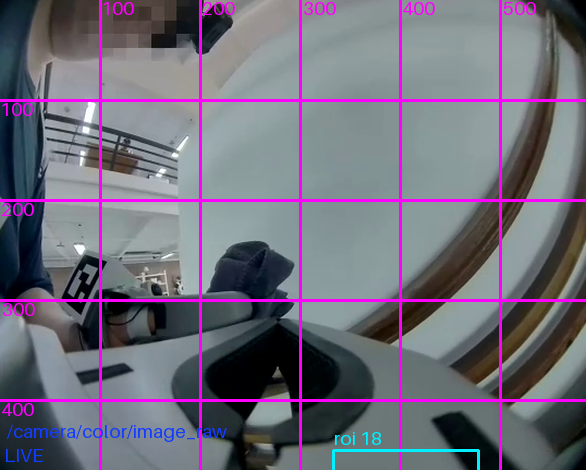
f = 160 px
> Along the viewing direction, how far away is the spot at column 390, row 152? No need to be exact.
31 centimetres.
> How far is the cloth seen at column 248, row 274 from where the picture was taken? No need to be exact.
14 centimetres.
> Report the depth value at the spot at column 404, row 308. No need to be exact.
24 centimetres.
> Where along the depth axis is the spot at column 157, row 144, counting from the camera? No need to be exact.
219 centimetres.
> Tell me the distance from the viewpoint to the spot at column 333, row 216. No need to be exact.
37 centimetres.
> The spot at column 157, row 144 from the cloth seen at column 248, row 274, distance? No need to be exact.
351 centimetres.
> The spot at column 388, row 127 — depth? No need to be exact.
31 centimetres.
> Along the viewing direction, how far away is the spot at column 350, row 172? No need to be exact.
35 centimetres.
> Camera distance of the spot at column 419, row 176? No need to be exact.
29 centimetres.
